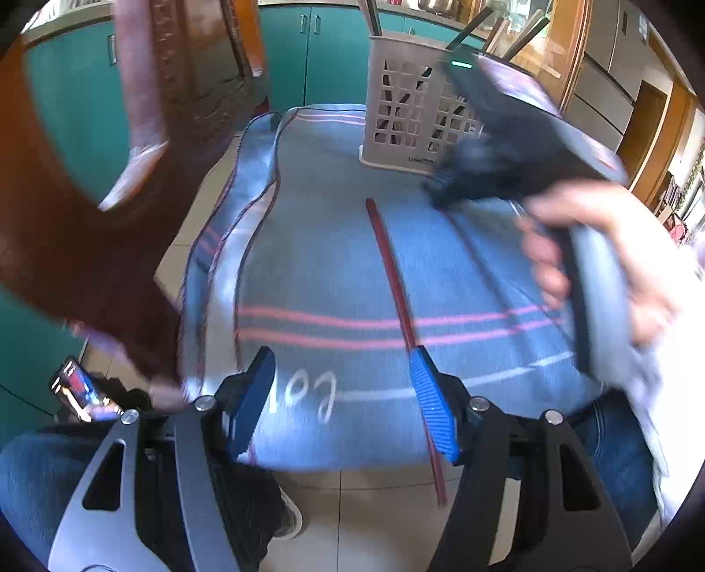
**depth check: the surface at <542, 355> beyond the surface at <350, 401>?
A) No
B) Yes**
B) Yes

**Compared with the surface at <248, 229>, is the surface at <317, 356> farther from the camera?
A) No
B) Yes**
A) No

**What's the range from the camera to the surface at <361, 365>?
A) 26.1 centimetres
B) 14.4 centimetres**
B) 14.4 centimetres

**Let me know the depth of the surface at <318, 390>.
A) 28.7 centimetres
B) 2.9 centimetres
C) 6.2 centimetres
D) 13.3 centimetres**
D) 13.3 centimetres

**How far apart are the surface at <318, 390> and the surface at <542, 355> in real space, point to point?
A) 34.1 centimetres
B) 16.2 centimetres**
B) 16.2 centimetres

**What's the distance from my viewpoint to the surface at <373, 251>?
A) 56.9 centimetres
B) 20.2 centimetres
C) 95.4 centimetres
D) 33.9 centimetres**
B) 20.2 centimetres

